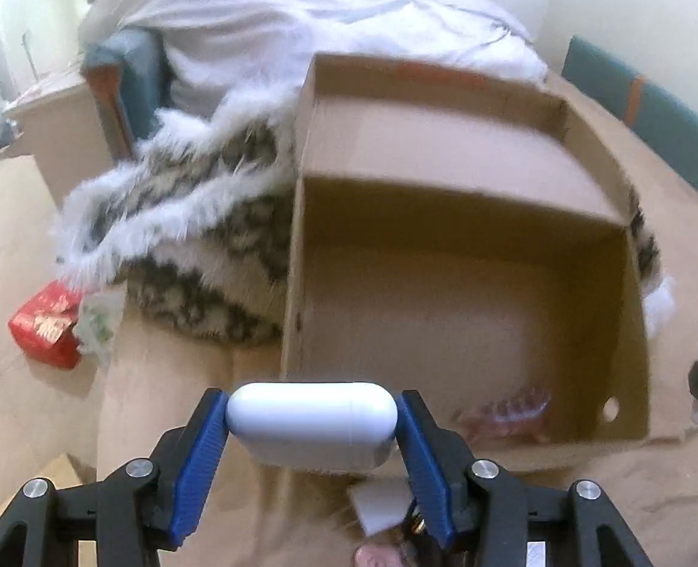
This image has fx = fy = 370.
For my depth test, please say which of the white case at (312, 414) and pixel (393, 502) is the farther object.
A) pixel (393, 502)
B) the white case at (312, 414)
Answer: A)
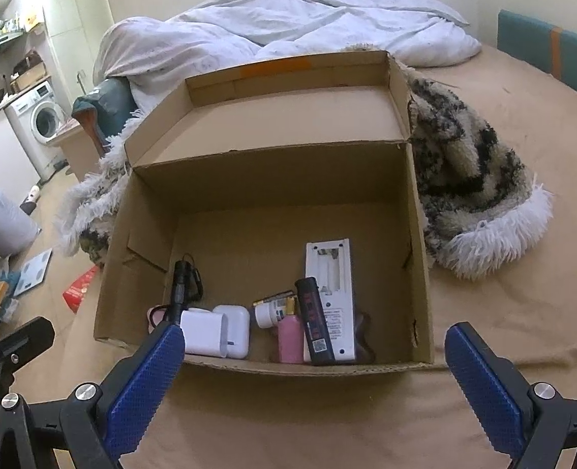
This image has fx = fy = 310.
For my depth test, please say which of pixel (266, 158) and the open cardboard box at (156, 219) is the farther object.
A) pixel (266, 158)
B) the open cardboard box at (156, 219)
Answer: B)
